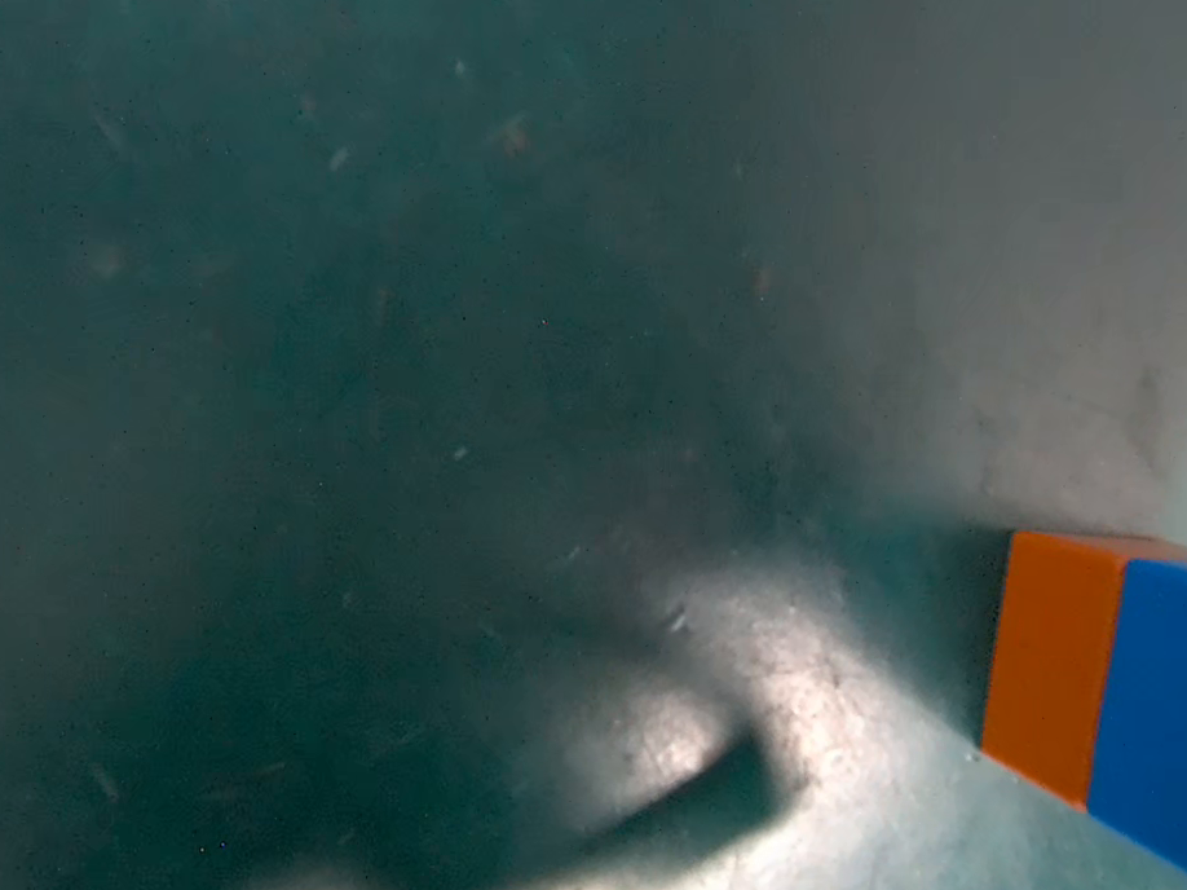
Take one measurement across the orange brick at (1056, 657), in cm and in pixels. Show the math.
True size ~ 3.3 cm
Edge pixels: (1001, 764), (1120, 537)
Size in the image = sqrt((1120 - 1001)**2 + (764 - 537)**2) = 256 px
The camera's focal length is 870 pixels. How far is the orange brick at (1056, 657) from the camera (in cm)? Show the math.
Distance = focal length * true size / size in the image = 870 * 3.3 / 256 = 11.2 cm
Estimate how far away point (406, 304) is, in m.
0.09
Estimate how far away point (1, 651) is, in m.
0.08
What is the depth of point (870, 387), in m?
0.11
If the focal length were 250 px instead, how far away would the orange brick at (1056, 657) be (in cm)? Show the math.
Distance = focal length * true size / size in the image = 250 * 3.3 / 256 = 3.2 cm
